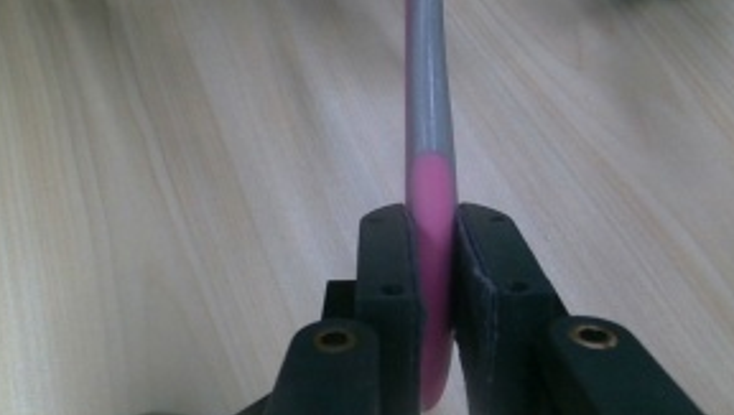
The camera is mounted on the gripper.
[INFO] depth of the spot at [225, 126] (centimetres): 20.4
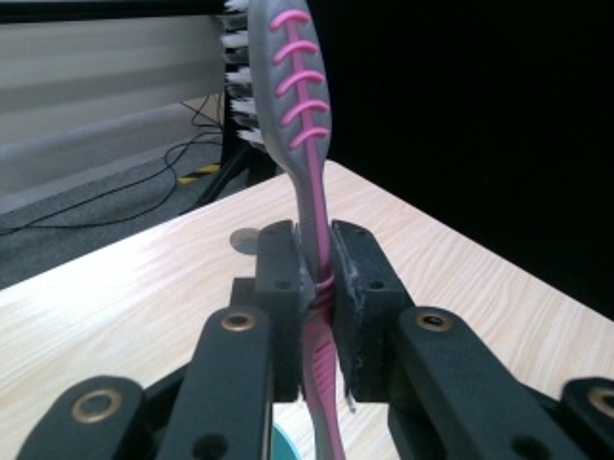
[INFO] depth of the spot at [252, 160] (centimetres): 155.0
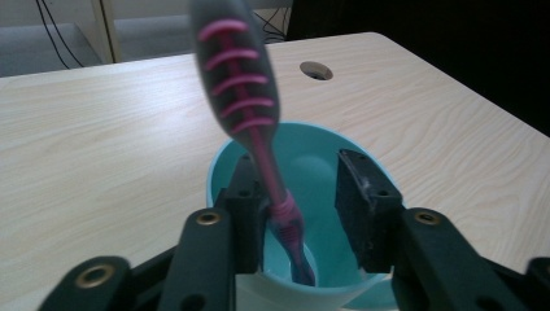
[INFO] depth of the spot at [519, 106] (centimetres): 58.2
